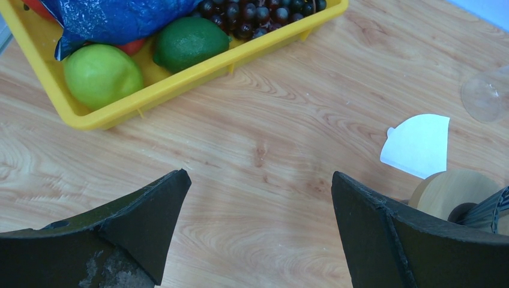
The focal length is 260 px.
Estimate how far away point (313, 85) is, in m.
0.381
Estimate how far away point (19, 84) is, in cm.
29.2
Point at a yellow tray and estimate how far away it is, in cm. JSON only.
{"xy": [180, 78], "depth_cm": 27.2}
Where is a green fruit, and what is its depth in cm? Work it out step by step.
Pixel: (102, 75)
Edge pixels: (68, 88), (131, 59)
Apparent size = sqrt((131 - 68)^2 + (88 - 59)^2) = 69 px
True size ≈ 6.6 cm
Depth = focal length * true size / apparent size = 260 * 6.6 / 69 = 24.9 cm
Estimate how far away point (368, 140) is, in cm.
38.1
